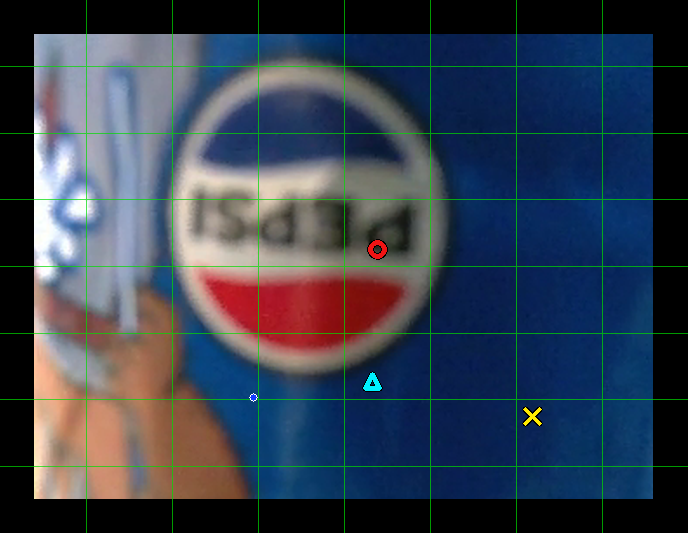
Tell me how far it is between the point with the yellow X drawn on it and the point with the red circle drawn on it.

Looks like 1.6 centimetres.

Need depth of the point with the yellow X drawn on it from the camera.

Somewhere near 4.8 centimetres.

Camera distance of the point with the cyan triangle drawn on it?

4.7 centimetres from the camera.

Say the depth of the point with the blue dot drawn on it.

Close to 4.7 centimetres.

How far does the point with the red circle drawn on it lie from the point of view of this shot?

Roughly 4.6 centimetres from the viewpoint.

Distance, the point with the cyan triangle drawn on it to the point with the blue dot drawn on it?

~0.8 centimetres

